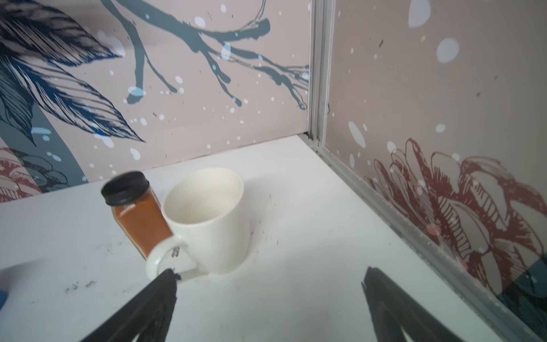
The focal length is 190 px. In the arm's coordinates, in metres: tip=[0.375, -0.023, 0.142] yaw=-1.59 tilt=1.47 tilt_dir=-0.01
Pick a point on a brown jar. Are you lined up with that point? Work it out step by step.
Brown jar: at (128, 194)
Going straight down, the gripper lands: below the picture
Gap right in the picture: about -0.157 m
Gap up in the picture: about 0.104 m
Picture right, in the arm's axes = (cos(yaw), sin(yaw)) = (cos(-1.59), sin(-1.59)) = (-0.019, -1.000)
Picture up, in the arm's axes = (-sin(yaw), cos(yaw)) = (1.000, -0.019)
Move = gap right * picture right + gap up * picture up = -0.157 * (-0.019, -1.000) + 0.104 * (1.000, -0.019) = (0.107, 0.155) m
Target = tip + move = (0.375, -0.023) + (0.107, 0.155) = (0.482, 0.132) m
Length of the move = sqrt(0.107^2 + 0.155^2) = 0.188 m
Lined up (within 0.02 m)? 0.188 >= 0.02, so no
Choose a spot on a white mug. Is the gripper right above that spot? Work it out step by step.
White mug: at (202, 208)
Going straight down, the gripper lands: below the picture
Gap right in the picture: about -0.091 m
Gap up in the picture: about 0.121 m
Picture right, in the arm's axes = (cos(yaw), sin(yaw)) = (cos(-1.59), sin(-1.59)) = (-0.019, -1.000)
Picture up, in the arm's axes = (-sin(yaw), cos(yaw)) = (1.000, -0.019)
Move = gap right * picture right + gap up * picture up = -0.091 * (-0.019, -1.000) + 0.121 * (1.000, -0.019) = (0.123, 0.089) m
Target = tip + move = (0.375, -0.023) + (0.123, 0.089) = (0.498, 0.066) m
Length of the move = sqrt(0.123^2 + 0.089^2) = 0.152 m
Lined up (within 0.02 m)? 0.152 >= 0.02, so no
